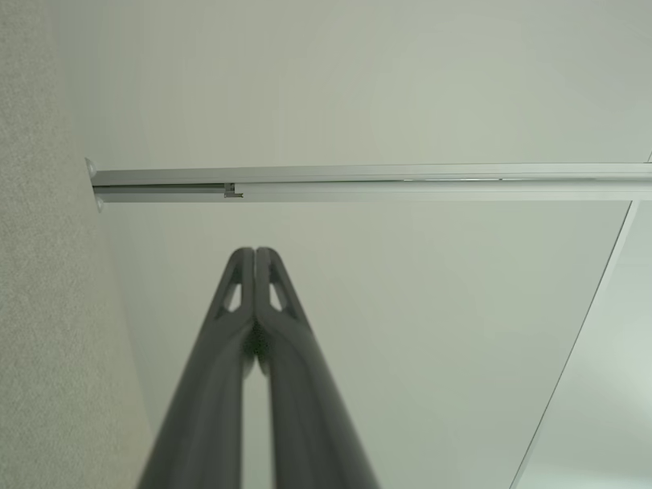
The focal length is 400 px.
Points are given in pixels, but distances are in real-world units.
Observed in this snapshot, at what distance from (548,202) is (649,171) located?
0.188 m

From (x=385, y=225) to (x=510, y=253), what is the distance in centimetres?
27.6

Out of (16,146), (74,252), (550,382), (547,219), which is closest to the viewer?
(16,146)

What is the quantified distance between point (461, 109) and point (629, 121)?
1.033 feet

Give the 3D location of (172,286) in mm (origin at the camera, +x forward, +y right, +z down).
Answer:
(802, -323, 89)

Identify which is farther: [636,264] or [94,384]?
[636,264]

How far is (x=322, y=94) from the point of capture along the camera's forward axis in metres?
0.664

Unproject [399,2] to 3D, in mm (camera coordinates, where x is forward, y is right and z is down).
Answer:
(616, 115, -376)

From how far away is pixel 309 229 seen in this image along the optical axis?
30.89 inches

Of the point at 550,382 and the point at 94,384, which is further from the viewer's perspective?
the point at 550,382

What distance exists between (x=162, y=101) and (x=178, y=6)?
0.486 ft

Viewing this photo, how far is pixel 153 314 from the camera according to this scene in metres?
0.829

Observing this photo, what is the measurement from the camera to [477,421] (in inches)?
44.02

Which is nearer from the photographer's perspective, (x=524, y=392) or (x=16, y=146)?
(x=16, y=146)

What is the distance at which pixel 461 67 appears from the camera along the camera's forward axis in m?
0.676

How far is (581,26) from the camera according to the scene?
0.674 meters

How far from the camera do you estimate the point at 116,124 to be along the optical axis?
2.061ft

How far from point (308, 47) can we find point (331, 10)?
0.204ft

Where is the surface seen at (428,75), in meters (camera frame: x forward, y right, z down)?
(0.676, 0.169, -0.284)

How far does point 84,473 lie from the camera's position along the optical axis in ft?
1.039

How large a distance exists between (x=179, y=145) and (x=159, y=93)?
0.301 feet

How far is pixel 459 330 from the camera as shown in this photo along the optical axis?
96.0 centimetres

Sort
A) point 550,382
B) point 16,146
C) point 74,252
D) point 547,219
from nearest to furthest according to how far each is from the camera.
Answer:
point 16,146 → point 74,252 → point 547,219 → point 550,382
